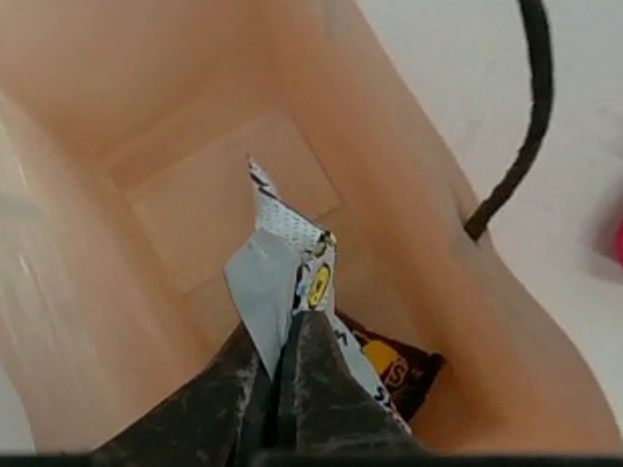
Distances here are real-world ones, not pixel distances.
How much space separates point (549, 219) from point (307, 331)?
0.353 meters

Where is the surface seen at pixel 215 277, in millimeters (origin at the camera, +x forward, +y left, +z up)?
(437, 53, -24)

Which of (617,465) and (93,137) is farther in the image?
(93,137)

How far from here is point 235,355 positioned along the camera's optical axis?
4.57 inches

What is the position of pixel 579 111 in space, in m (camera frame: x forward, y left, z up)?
(0.465, -0.159, 0.072)

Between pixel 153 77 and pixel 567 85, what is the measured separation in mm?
254

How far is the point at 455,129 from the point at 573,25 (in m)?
0.100

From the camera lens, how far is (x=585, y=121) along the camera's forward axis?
46.4 cm

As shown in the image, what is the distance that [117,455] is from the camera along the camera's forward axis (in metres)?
0.079

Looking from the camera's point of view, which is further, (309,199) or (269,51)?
(309,199)

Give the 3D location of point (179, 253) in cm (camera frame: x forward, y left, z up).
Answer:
(43.8, 7.3, -1.1)

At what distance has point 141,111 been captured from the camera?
375 millimetres

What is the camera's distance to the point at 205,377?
106 mm

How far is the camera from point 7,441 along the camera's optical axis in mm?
435

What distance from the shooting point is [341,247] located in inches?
17.11

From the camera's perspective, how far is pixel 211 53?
0.357 meters

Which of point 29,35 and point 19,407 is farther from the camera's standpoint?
point 19,407

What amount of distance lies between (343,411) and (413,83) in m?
0.400

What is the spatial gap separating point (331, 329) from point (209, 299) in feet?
1.011

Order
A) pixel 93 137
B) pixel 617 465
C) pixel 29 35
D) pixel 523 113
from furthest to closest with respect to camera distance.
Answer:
1. pixel 523 113
2. pixel 93 137
3. pixel 29 35
4. pixel 617 465

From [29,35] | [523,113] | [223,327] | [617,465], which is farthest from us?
[523,113]

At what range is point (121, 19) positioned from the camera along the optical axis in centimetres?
28.4

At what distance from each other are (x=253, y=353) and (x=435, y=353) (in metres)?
0.310
